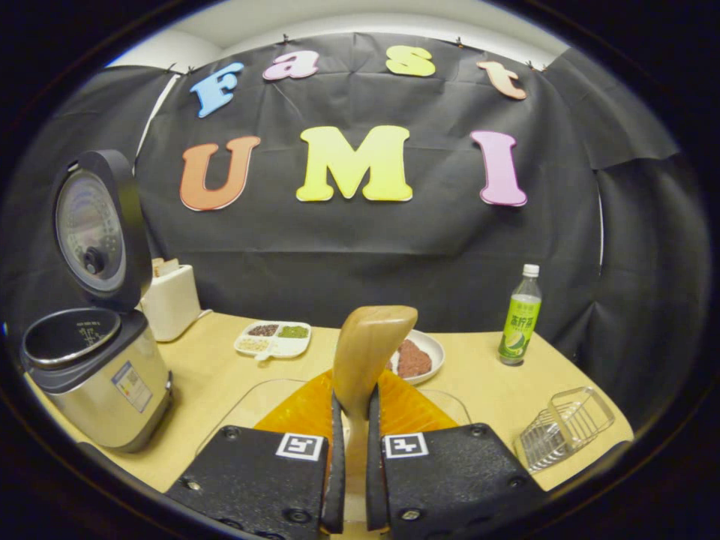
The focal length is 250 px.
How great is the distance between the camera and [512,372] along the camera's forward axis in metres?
0.339

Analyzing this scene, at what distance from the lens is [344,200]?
0.653m

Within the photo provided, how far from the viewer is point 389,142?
61.9 centimetres

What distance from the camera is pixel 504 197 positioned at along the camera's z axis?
585mm

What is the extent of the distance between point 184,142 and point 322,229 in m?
0.665

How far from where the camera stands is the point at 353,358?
0.092 meters

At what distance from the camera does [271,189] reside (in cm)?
63.9

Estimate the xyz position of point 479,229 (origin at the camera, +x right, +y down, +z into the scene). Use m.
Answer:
(0.348, -0.135, 0.628)

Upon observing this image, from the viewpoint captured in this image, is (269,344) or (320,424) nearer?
(320,424)

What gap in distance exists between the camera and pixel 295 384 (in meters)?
0.328

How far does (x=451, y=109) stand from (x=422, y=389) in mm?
868

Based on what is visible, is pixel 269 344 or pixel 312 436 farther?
pixel 269 344

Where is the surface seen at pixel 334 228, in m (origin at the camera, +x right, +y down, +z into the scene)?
(-0.070, -0.133, 0.664)

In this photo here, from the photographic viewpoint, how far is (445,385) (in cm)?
33.1

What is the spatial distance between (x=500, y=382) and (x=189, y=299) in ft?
2.331

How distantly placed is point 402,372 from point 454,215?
0.498 meters

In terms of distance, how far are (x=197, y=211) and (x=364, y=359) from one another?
785 millimetres

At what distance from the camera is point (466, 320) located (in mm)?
684

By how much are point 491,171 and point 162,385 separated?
901mm

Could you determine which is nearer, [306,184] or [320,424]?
[320,424]

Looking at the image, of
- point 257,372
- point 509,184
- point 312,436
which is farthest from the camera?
point 509,184

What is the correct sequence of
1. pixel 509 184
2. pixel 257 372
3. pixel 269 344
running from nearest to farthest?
1. pixel 257 372
2. pixel 269 344
3. pixel 509 184

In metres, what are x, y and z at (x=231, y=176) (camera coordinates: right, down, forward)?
(-0.397, -0.335, 0.621)
